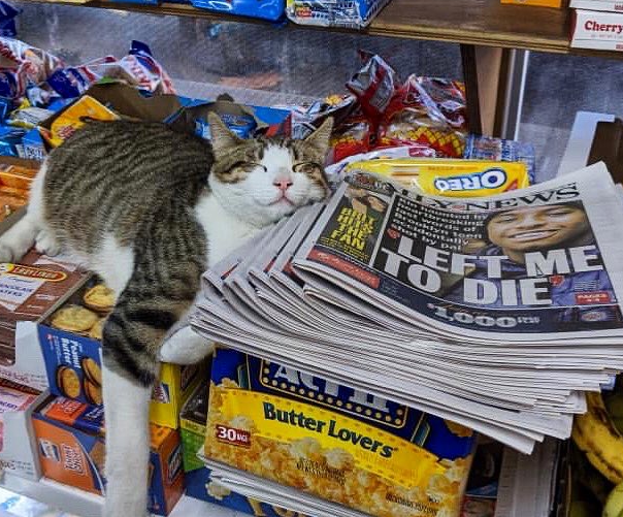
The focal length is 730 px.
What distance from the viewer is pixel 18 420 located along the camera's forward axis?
1121mm

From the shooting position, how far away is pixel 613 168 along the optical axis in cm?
153

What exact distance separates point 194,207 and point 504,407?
25.6 inches

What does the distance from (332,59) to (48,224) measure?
0.94 m

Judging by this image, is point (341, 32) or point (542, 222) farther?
point (341, 32)

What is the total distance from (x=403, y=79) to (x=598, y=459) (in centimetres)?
114

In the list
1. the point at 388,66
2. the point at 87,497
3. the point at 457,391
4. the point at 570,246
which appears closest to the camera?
the point at 457,391

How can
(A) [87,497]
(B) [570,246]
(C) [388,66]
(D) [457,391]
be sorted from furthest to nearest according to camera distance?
(C) [388,66] > (A) [87,497] > (B) [570,246] > (D) [457,391]

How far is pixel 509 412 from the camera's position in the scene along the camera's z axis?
0.77 m

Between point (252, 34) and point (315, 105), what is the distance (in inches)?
18.4

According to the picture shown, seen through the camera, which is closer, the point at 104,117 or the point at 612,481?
the point at 612,481

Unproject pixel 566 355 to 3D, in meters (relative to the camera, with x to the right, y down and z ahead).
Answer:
(0.27, 0.10, 0.78)

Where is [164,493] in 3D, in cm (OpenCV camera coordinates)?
(-21, 34, 109)

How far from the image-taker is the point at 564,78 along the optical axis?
1.83 meters

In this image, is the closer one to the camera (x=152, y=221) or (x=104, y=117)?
(x=152, y=221)

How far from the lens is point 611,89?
1.84 m

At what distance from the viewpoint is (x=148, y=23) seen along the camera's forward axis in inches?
83.7

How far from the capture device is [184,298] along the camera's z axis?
114cm

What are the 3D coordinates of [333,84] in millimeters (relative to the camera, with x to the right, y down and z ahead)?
(61, -480, 1999)

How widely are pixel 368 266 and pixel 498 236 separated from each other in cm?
23

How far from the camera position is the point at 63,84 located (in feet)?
6.33

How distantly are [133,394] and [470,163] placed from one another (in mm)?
673

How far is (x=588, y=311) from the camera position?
830 mm
